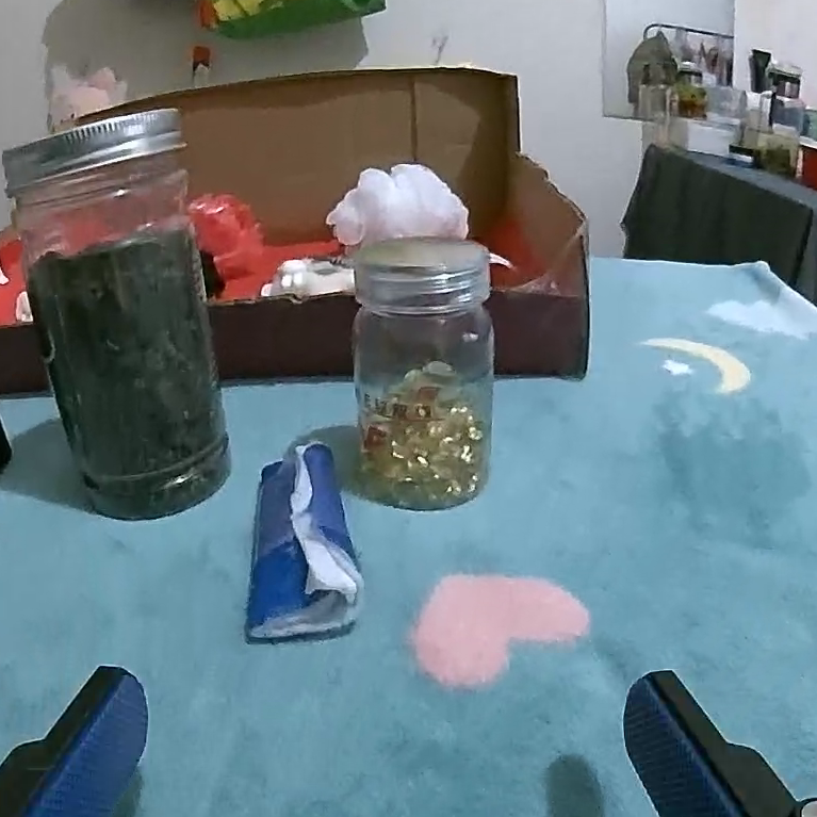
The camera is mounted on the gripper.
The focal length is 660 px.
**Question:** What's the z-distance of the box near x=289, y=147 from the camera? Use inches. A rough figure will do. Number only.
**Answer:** 18

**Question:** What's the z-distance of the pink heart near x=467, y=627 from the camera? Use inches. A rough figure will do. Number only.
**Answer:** 6

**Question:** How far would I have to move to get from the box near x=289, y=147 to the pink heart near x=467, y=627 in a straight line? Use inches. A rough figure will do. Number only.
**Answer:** 17

